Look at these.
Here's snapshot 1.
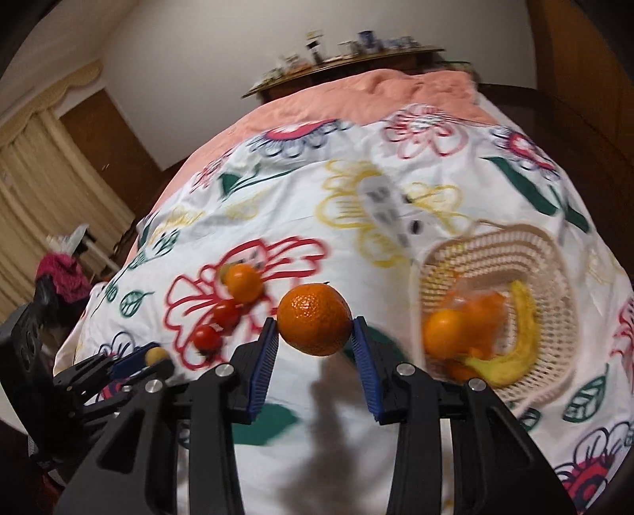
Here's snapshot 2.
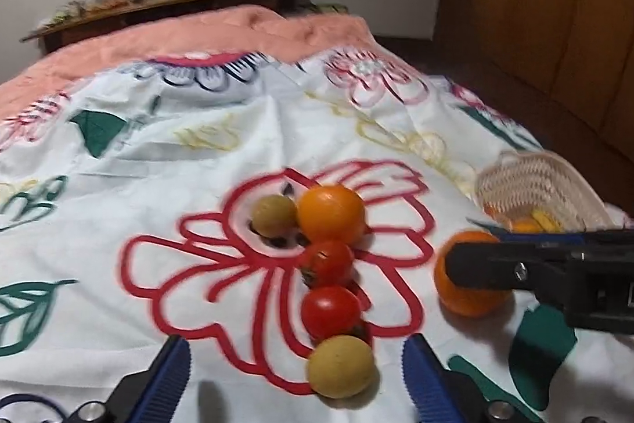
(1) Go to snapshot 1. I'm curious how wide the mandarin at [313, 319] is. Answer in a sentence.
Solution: That'd be about 3.8 cm.
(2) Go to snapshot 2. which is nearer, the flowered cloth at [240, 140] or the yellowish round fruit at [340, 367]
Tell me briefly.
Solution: Going with the yellowish round fruit.
